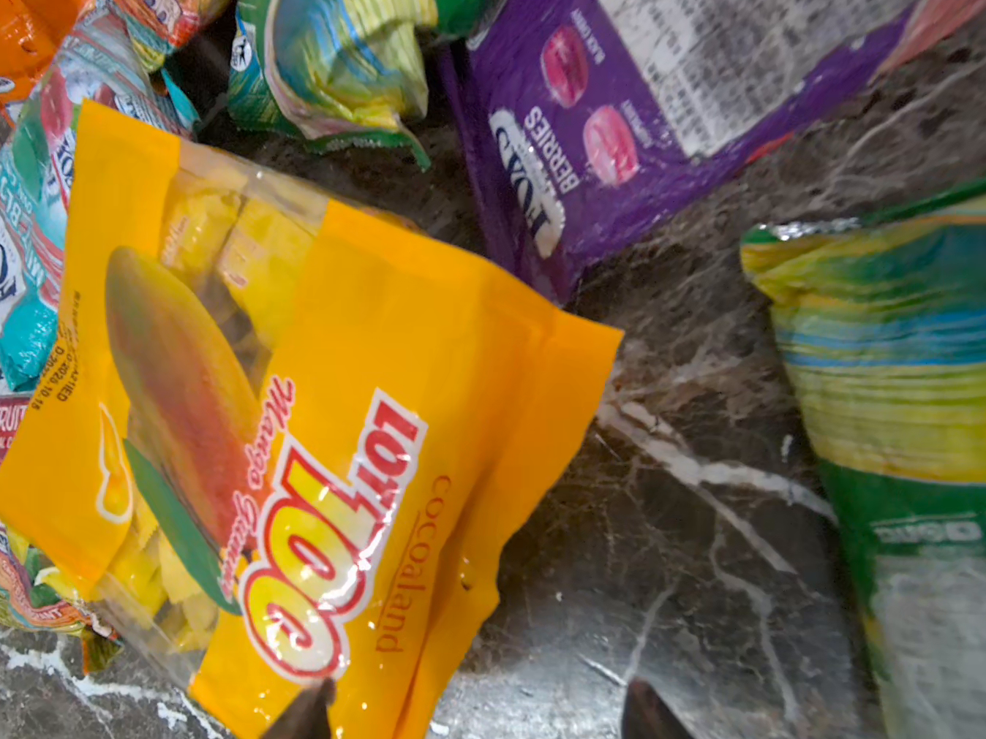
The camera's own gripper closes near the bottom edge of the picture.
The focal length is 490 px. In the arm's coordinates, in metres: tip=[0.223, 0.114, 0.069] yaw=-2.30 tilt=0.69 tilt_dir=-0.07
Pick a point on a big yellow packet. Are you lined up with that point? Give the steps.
Big yellow packet: at (308, 419)
Spot straight below the gripper: (560, 620)
Gap right in the image: about -0.039 m
Gap up in the image: about 0.054 m
Image right, in the arm's axes = (cos(yaw), sin(yaw)) = (cos(-2.30), sin(-2.30)) = (-0.666, -0.746)
Image up, in the arm's axes = (-sin(yaw), cos(yaw)) = (0.746, -0.666)
Move = gap right * image right + gap up * image up = -0.039 * (-0.666, -0.746) + 0.054 * (0.746, -0.666) = (0.066, -0.007) m
Target = tip + move = (0.223, 0.114) + (0.066, -0.007) = (0.289, 0.107) m
Length of the move = sqrt(0.066^2 + (-0.007)^2) = 0.066 m
Lined up (within 0.02 m)? 0.066 >= 0.02, so no
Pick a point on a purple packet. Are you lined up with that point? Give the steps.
Purple packet: at (615, 99)
Spot straight below the gripper: (560, 620)
Gap right in the image: about 0.024 m
Gap up in the image: about 0.125 m
Image right, in the arm's axes = (cos(yaw), sin(yaw)) = (cos(-2.30), sin(-2.30)) = (-0.666, -0.746)
Image up, in the arm's axes = (-sin(yaw), cos(yaw)) = (0.746, -0.666)
Move = gap right * image right + gap up * image up = 0.024 * (-0.666, -0.746) + 0.125 * (0.746, -0.666) = (0.077, -0.101) m
Target = tip + move = (0.223, 0.114) + (0.077, -0.101) = (0.300, 0.013) m
Length of the move = sqrt(0.077^2 + (-0.101)^2) = 0.127 m
Lined up (within 0.02 m)? 0.127 >= 0.02, so no
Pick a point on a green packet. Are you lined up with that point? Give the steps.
Green packet: at (327, 81)
Spot straight below the gripper: (560, 620)
Gap right in the image: about -0.038 m
Gap up in the image: about 0.131 m
Image right, in the arm's axes = (cos(yaw), sin(yaw)) = (cos(-2.30), sin(-2.30)) = (-0.666, -0.746)
Image up, in the arm's axes = (-sin(yaw), cos(yaw)) = (0.746, -0.666)
Move = gap right * image right + gap up * image up = -0.038 * (-0.666, -0.746) + 0.131 * (0.746, -0.666) = (0.123, -0.059) m
Target = tip + move = (0.223, 0.114) + (0.123, -0.059) = (0.346, 0.055) m
Length of the move = sqrt(0.123^2 + (-0.059)^2) = 0.136 m
Lined up (within 0.02 m)? 0.136 >= 0.02, so no
